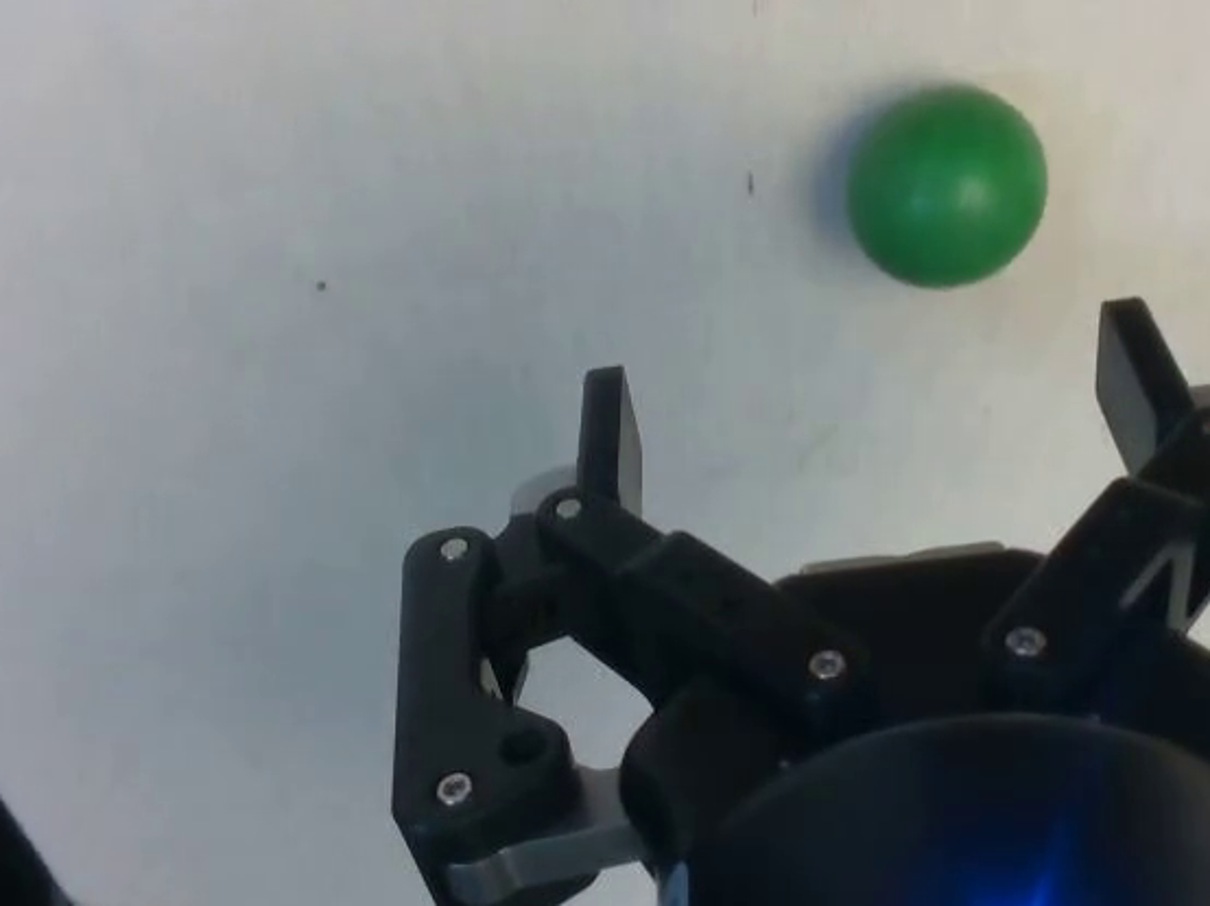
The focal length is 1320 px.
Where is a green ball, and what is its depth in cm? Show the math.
Pixel: (948, 173)
Opposite edges: (848, 186), (1045, 186)
Apparent span = 1045 - 848 = 197 px
Actual span ≈ 4.3 cm
Depth = focal length * actual span / apparent span = 1320 * 4.3 / 197 = 28.8 cm
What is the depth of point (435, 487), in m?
0.390
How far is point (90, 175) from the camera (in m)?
0.326
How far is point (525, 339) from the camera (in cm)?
35.6
